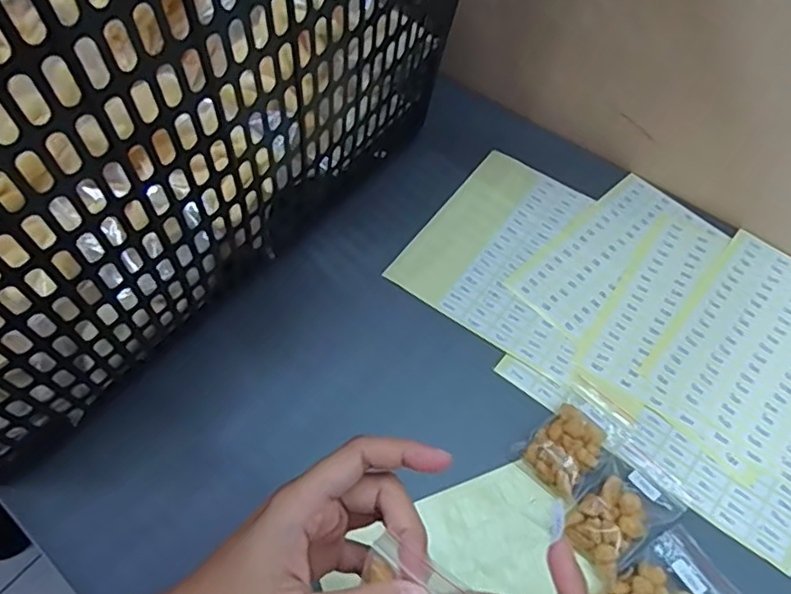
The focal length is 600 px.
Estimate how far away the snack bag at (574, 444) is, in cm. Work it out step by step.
Edge pixels: (606, 403), (543, 487)
True size ≈ 6.8 cm
Apparent size = √((606 − 543)² + (487 − 403)²) = 105 px
Depth = focal length × true size / apparent size = 600 × 6.8 / 105 = 38.9 cm
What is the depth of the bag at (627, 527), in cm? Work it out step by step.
Edge pixels: (682, 505), (596, 593)
True size ≈ 7.5 cm
Apparent size = √((682 − 596)² + (593 − 505)²) = 123 px
Depth = focal length × true size / apparent size = 600 × 7.5 / 123 = 36.6 cm
